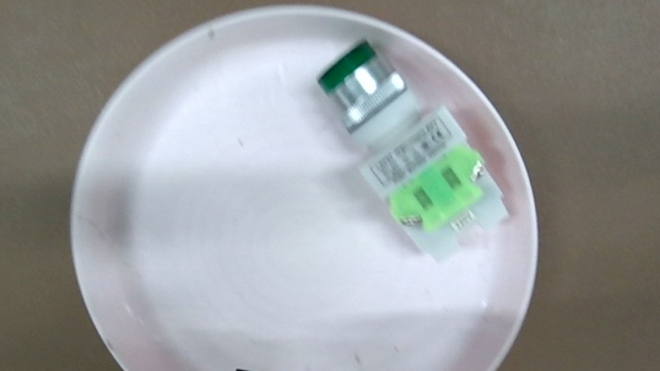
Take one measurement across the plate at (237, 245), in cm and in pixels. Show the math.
True size ≈ 18.1 cm
Edge pixels: (72, 198), (536, 232)
Apparent size = √((536 − 72)² + (232 − 198)²) = 465 px
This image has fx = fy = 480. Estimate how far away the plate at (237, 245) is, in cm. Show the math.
Distance = focal length × true size ÷ apparent size = 480 × 18.1 ÷ 465 = 18.7 cm
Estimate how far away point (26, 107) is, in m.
0.203
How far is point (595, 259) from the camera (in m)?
0.198
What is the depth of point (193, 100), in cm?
19.1
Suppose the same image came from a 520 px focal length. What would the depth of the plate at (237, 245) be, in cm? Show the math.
Distance = focal length × true size ÷ apparent size = 520 × 18.1 ÷ 465 = 20.2 cm
